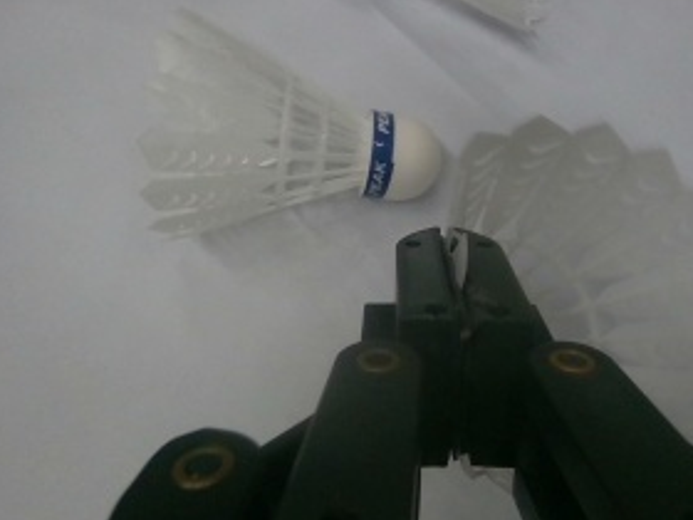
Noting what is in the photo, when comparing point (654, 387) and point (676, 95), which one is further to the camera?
point (676, 95)

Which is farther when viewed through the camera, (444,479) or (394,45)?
(394,45)

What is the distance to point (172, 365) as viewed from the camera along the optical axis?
17.0 centimetres

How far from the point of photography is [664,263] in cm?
15.4

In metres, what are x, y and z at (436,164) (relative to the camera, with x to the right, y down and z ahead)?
(0.027, -0.028, 0.159)

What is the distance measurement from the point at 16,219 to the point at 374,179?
12.7cm

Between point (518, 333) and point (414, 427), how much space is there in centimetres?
2.4

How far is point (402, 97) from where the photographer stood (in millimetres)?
187

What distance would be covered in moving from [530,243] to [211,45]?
104 mm

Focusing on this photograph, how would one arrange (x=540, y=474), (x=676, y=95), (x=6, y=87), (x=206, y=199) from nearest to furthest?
(x=540, y=474) → (x=206, y=199) → (x=676, y=95) → (x=6, y=87)

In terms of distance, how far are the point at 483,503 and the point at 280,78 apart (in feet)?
0.424

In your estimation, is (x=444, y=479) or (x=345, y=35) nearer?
(x=444, y=479)

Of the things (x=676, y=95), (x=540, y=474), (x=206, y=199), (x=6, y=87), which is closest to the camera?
(x=540, y=474)

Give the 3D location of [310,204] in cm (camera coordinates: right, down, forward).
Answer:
(-1.1, -1.9, 18.0)

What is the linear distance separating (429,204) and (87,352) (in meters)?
0.117

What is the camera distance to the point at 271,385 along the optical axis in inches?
6.50

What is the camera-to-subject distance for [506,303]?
0.082m

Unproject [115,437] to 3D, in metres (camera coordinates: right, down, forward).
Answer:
(-0.068, 0.052, 0.166)

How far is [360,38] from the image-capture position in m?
0.196

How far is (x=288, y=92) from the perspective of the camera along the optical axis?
144 mm

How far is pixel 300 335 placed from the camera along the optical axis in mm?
168

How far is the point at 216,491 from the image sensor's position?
56mm

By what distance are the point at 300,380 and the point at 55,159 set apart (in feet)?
0.389
